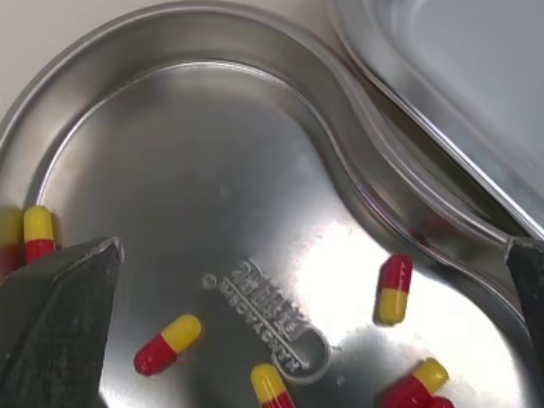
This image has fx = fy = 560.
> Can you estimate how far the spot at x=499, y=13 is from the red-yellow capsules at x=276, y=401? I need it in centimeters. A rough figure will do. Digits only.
15
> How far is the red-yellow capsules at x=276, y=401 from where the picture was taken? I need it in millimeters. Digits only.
145
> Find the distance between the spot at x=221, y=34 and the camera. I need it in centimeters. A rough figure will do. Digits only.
18
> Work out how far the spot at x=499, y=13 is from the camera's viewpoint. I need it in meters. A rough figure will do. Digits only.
0.19
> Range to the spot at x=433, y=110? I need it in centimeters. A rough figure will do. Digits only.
15
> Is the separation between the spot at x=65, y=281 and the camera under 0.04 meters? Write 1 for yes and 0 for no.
0
